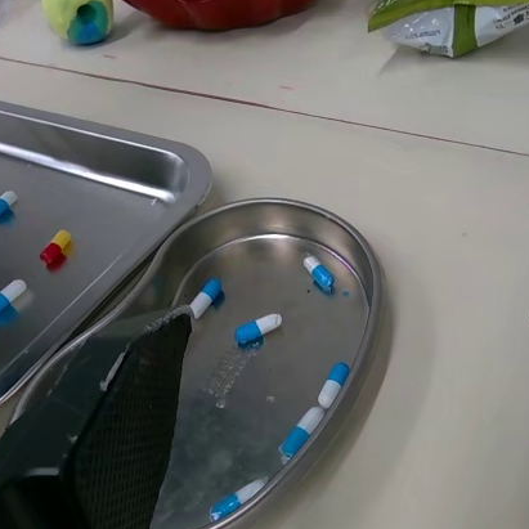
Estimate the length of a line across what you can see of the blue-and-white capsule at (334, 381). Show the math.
True span ≈ 2.1 cm
Edge pixels: (322, 407), (344, 363)
Apparent span = √((344 − 322)² + (407 − 363)²) = 49 px
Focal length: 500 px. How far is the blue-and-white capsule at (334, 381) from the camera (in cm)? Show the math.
Distance from the camera = focal length × true span / apparent span = 500 × 2.1 / 49 = 21.4 cm
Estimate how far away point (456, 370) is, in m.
0.200
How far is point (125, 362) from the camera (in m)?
0.069
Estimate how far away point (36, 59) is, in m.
0.452
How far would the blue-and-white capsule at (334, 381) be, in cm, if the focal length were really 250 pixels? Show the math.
Distance from the camera = focal length × true span / apparent span = 250 × 2.1 / 49 = 10.7 cm
